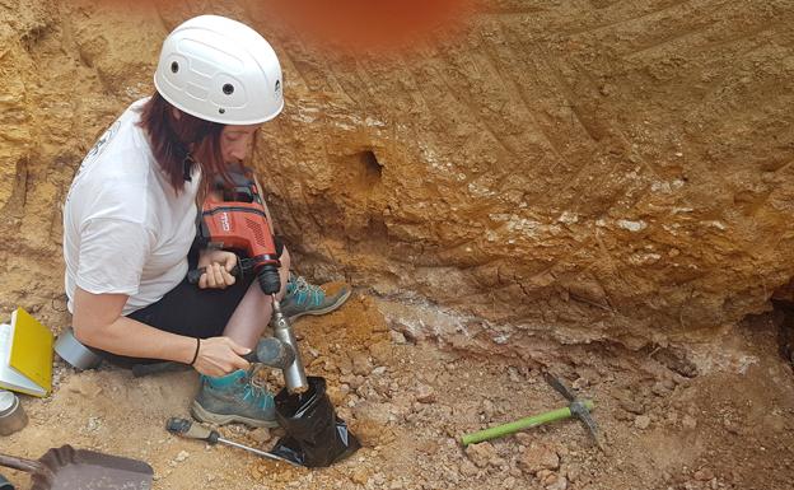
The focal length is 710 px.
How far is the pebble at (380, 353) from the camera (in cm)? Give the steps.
Edges: (370, 352), (393, 352)
Real size ≈ 9.8 cm
Size in pixels = 393 - 370 = 23 px
Depth = focal length * real size / size in pixels = 710 * 9.8 / 23 = 302.5 cm
